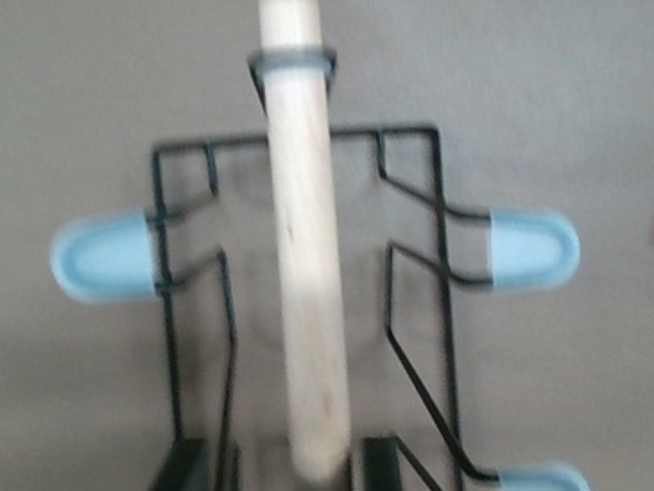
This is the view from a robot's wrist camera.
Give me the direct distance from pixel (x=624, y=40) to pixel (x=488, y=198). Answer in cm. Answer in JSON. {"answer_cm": 9.9}
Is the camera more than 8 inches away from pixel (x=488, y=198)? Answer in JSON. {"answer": true}
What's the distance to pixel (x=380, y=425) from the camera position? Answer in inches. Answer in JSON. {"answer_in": 13.0}
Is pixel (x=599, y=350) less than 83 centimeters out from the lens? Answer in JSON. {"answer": true}
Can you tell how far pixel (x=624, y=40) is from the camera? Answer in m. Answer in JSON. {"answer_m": 0.324}
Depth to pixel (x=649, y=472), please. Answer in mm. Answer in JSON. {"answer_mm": 336}
